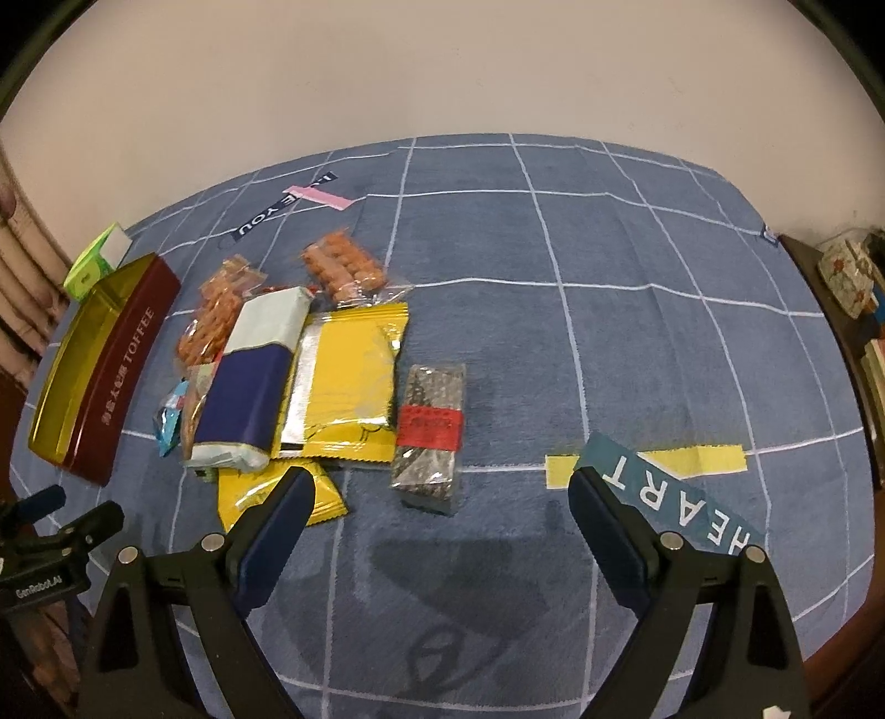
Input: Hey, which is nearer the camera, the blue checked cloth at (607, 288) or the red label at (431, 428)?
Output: In the depth comparison of the blue checked cloth at (607, 288) and the red label at (431, 428), the closer one is the red label.
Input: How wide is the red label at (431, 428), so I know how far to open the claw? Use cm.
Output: The physical width of the red label at (431, 428) comes out to 1.8 centimetres.
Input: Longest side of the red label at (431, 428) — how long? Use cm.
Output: Measured end to end, the red label at (431, 428) is approximately 2.7 centimetres.
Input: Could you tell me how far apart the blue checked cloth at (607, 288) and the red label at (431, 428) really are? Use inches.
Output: The 3D distance between the blue checked cloth at (607, 288) and the red label at (431, 428) comes to 6.5 inches.
